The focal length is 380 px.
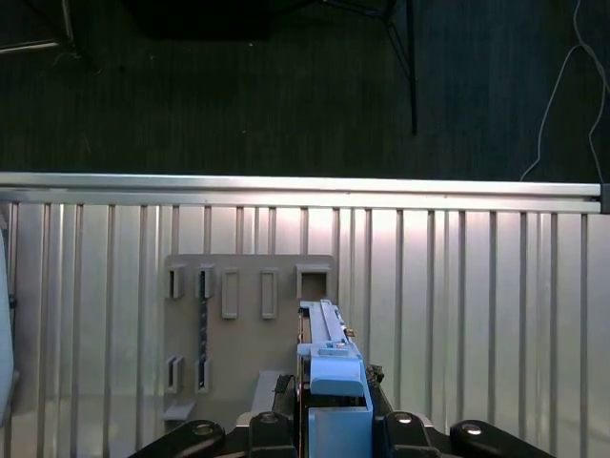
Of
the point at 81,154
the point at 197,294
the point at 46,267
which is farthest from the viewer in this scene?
the point at 81,154

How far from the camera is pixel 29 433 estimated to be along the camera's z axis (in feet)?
1.487

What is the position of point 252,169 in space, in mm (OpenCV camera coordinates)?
(-179, -216, 1274)

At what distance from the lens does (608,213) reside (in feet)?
1.559

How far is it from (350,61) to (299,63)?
0.174 m

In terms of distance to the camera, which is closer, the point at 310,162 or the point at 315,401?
the point at 315,401

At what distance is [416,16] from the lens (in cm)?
130.5

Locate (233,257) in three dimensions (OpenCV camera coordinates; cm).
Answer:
(-8.7, 2.9, 45.6)

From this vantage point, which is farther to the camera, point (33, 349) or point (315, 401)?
point (33, 349)

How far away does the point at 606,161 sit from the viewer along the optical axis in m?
1.320

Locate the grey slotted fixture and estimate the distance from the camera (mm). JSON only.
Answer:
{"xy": [248, 277], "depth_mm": 453}

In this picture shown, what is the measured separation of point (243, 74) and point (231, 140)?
0.759 feet

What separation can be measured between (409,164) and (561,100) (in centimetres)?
60.2

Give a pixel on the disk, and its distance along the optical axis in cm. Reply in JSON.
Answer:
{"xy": [325, 335], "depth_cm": 18.3}

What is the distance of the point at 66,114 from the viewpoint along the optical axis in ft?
4.153

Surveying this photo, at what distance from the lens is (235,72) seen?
1283 millimetres

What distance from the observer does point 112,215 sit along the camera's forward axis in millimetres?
464

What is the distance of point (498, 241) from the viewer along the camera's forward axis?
47.3 cm

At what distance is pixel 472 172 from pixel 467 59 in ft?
1.304
